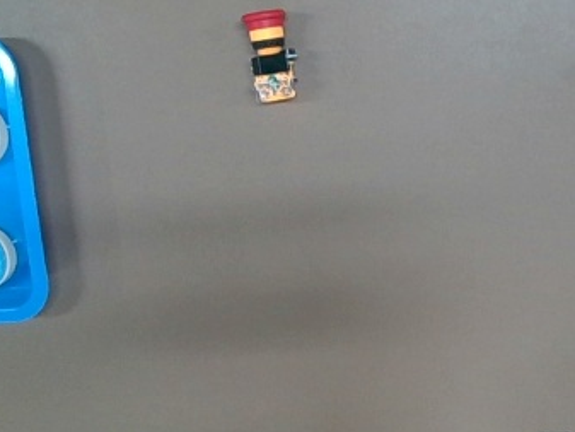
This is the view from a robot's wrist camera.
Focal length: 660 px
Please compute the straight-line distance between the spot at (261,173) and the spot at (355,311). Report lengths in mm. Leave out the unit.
159
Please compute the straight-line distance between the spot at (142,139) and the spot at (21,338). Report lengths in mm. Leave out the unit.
241
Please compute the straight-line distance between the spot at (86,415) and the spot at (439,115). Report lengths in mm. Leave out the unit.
464
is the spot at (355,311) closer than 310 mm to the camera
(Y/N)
N
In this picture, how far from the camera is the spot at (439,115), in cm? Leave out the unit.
58.4
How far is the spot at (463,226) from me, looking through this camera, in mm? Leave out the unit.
599
